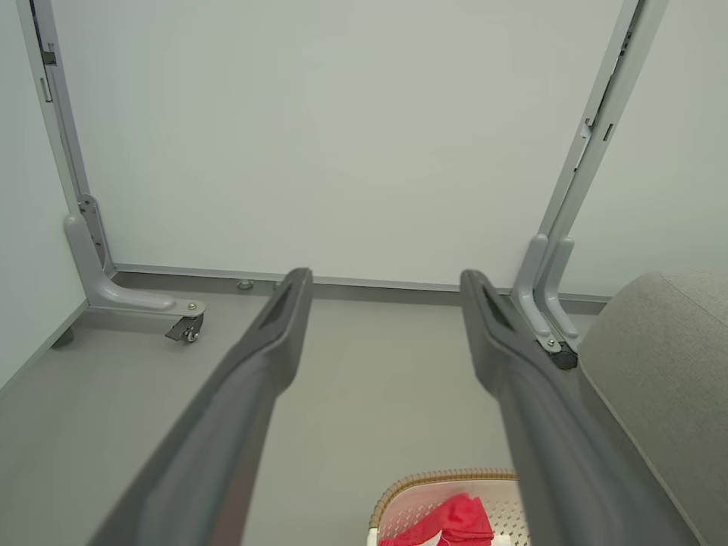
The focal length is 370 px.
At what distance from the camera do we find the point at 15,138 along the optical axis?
1.765ft

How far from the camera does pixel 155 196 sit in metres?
0.787

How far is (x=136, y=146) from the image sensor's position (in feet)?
2.411

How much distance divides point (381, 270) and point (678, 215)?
2.423 ft

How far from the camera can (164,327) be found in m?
0.802

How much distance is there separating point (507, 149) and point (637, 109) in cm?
27.4

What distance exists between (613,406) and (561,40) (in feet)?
2.168

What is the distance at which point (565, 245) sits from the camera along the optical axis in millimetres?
884

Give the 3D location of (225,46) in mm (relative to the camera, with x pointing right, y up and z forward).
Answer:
(-240, 394, 658)

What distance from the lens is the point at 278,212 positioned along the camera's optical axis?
82.1 cm

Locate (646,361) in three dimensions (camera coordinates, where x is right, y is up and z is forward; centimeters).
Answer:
(43.4, -13.5, 53.9)

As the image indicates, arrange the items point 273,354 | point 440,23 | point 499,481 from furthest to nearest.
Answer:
1. point 440,23
2. point 499,481
3. point 273,354

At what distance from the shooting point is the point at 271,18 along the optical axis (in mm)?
639

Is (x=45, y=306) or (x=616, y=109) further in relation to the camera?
(x=616, y=109)

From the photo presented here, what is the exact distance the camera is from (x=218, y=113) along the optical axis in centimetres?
71.2

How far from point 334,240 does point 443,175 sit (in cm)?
28.1

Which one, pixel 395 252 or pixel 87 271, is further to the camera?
pixel 395 252

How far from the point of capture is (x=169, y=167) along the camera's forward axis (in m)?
0.759

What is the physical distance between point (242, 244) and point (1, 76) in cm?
46.5

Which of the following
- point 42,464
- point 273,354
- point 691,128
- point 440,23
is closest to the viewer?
point 273,354

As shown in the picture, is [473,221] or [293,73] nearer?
[293,73]

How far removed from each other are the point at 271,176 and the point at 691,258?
107.7 centimetres

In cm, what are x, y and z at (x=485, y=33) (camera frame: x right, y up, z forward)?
(21.9, 43.0, 66.5)
